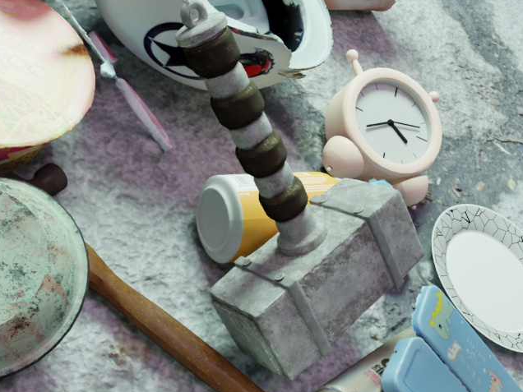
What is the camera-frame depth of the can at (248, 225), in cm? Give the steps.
Edge pixels: (214, 261), (323, 172)
Physical span across the view ≈ 13.2 cm
Span in pixels = sqrt((323 - 214)^2 + (261 - 172)^2) = 141 px
Focal length ≈ 750 px
Distance = focal length * physical span / span in pixels = 750 * 13.2 / 141 = 70.2 cm
